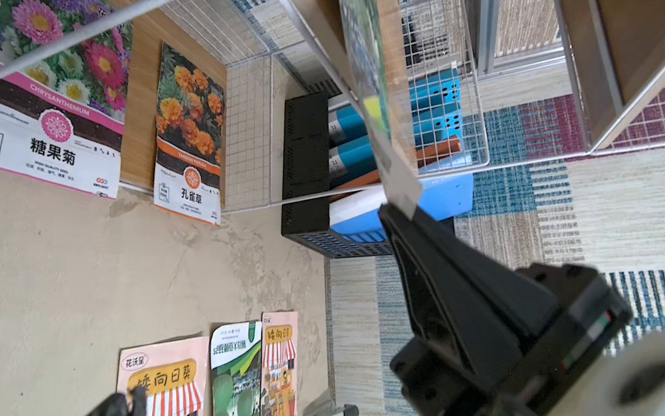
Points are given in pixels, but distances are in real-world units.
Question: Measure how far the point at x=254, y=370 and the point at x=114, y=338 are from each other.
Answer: The vector from the point at x=254, y=370 to the point at x=114, y=338 has a length of 231 mm.

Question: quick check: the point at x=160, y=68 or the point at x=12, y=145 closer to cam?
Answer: Between the point at x=160, y=68 and the point at x=12, y=145, the one closer to the camera is the point at x=12, y=145.

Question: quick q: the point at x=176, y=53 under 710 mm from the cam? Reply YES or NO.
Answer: YES

